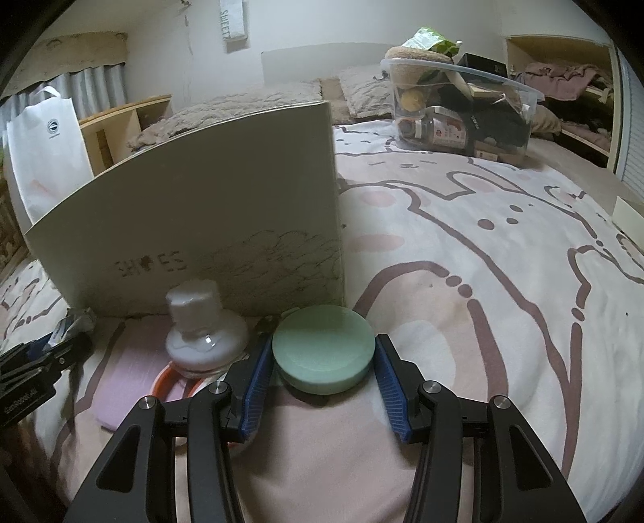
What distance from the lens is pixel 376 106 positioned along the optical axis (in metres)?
0.707

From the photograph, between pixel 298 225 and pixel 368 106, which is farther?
pixel 368 106

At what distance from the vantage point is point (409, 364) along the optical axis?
0.089 metres

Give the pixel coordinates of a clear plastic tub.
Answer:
(463, 109)

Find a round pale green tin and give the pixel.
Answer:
(324, 348)

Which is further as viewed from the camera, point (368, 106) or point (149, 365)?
point (368, 106)

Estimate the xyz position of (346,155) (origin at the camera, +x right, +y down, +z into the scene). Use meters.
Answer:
(0.043, -0.236, 0.440)

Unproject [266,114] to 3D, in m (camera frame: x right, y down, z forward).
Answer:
(-0.022, -0.063, 0.080)

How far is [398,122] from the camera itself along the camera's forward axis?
1.508 ft

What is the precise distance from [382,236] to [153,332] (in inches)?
7.70

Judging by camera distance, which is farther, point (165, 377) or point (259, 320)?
point (259, 320)

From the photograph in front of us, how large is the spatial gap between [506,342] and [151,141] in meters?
1.187

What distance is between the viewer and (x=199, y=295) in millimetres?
110

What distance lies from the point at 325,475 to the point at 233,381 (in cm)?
5.3

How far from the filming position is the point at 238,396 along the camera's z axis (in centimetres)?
7.2

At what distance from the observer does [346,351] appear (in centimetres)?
10.7

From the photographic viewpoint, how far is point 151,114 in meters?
0.945

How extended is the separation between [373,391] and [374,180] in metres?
0.291

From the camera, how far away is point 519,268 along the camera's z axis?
15.7 centimetres

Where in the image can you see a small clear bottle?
(205, 334)
